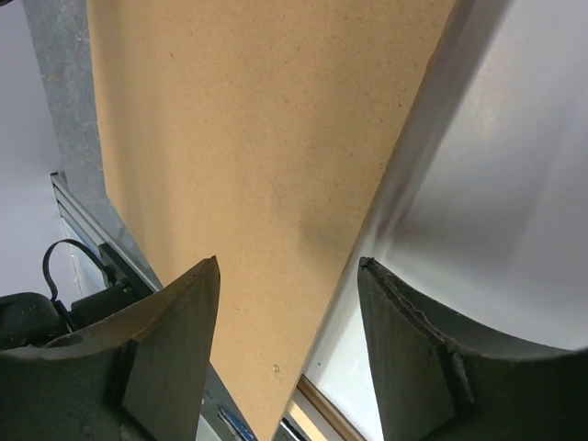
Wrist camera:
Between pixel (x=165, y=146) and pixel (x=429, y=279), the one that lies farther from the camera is pixel (x=165, y=146).
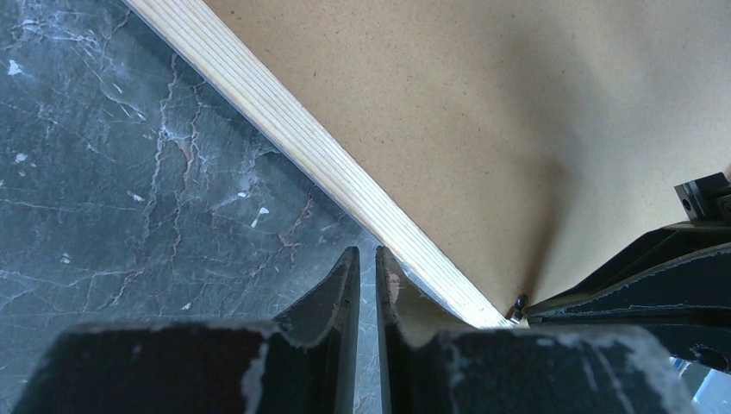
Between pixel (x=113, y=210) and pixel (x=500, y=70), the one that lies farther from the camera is pixel (x=500, y=70).
